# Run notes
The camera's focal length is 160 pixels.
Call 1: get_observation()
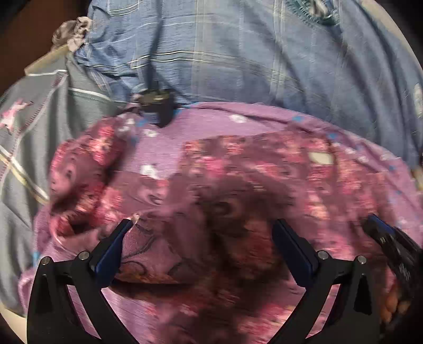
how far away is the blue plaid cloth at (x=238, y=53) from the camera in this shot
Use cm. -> 22 centimeters or so.
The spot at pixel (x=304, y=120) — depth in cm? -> Around 25 centimeters.
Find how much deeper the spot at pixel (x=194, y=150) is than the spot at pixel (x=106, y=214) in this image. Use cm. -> I'd say 5 centimeters.
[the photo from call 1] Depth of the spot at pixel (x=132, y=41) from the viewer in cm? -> The camera is 21 centimeters from the spot at pixel (x=132, y=41).
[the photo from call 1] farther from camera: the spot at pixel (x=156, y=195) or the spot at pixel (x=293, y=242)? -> That's the spot at pixel (x=156, y=195).
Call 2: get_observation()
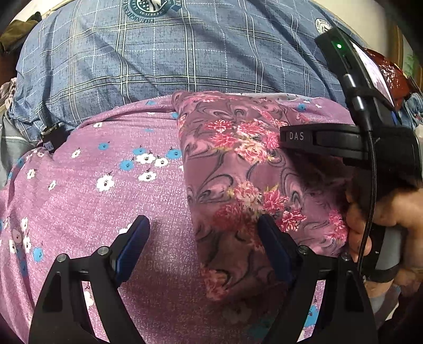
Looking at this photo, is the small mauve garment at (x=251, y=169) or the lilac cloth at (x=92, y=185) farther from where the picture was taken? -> The lilac cloth, it's more distant.
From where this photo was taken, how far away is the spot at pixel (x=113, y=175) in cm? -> It's about 17 centimeters away.
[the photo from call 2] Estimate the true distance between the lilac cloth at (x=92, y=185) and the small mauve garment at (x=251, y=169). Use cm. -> Around 17 centimeters, point to point.
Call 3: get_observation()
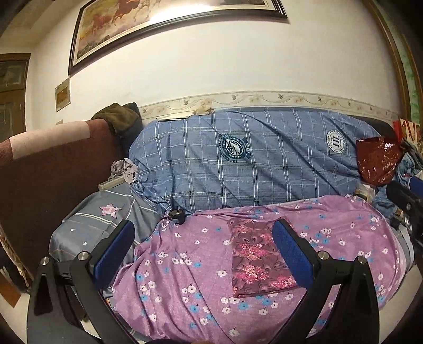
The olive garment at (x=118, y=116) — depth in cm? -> About 83 centimeters.
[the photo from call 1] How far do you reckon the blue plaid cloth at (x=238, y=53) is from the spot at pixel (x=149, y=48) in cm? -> 16 centimeters or so.
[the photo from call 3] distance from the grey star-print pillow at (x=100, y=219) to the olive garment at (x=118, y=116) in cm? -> Somewhere around 61 centimeters.
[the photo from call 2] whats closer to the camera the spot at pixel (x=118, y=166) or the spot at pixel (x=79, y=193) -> The spot at pixel (x=79, y=193), I think.
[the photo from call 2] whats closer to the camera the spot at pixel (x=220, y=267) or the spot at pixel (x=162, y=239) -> It's the spot at pixel (x=220, y=267).
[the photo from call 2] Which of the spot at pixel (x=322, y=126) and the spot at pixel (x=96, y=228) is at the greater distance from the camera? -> That's the spot at pixel (x=96, y=228).
